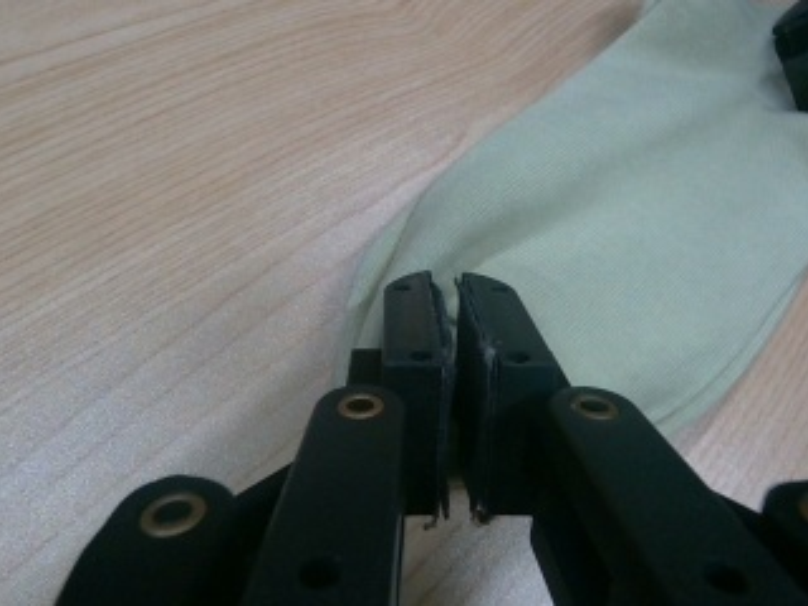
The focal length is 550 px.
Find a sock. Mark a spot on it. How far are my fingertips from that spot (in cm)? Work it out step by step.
Where the fingertips would meet: pixel (440, 339), depth ≈ 11.4 cm
Sock: pixel (642, 228), depth ≈ 12.1 cm
Forward = object depth − fingertip depth = 12.1 − 11.4 = 0.7 cm
Right of the fingertips ≈ 4.5 cm
Down from the fingertips ≈ -2.4 cm
Total distance = √(forward² + right² + down²) = √(0.7² + 4.5² + (-2.4)²) = 5.1 cm
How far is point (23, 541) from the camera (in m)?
0.092
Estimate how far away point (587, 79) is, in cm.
14.6
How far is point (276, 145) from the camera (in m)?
0.137
